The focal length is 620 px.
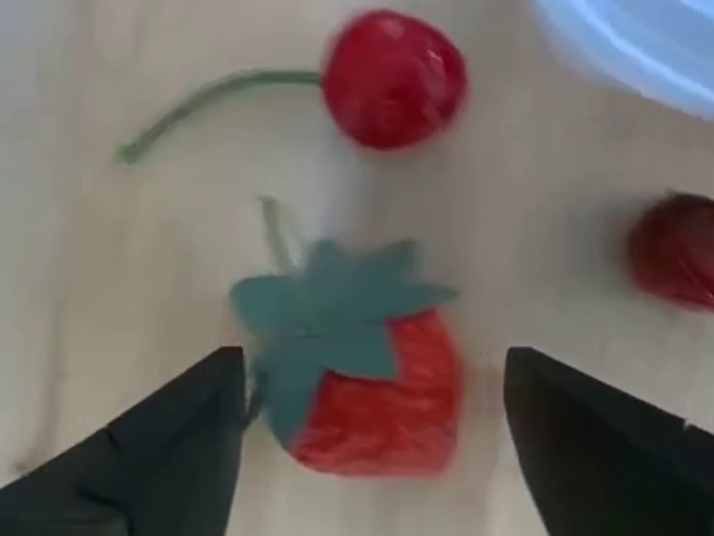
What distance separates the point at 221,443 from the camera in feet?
0.282

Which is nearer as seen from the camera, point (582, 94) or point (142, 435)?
point (142, 435)

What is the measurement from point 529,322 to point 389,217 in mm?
32

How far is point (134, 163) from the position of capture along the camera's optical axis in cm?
11.9

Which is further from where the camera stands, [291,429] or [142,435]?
[291,429]

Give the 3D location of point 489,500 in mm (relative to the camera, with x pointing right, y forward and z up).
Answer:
(25, 119, -44)

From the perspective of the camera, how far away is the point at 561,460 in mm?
89

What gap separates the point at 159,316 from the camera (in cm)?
12.1

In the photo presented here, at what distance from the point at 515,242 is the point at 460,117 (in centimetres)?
2.5

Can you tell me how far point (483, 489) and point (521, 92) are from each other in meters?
0.074

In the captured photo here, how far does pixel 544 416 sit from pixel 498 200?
0.041 m

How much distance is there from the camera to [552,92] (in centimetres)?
11.5

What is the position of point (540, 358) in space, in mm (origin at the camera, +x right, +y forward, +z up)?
(30, 103, -15)

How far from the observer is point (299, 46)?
0.383 ft

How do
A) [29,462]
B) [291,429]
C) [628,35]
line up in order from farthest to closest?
[29,462], [291,429], [628,35]

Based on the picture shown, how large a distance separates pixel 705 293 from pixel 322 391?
6.3 centimetres

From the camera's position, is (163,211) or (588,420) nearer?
(588,420)

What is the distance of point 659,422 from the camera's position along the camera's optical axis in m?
0.079

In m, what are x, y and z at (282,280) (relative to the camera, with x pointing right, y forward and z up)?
(-0.014, 0.119, -0.002)

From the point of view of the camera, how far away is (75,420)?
0.122 m

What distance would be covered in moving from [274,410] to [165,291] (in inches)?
1.26

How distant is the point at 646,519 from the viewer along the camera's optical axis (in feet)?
0.233

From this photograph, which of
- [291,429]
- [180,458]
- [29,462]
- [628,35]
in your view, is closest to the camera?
[628,35]
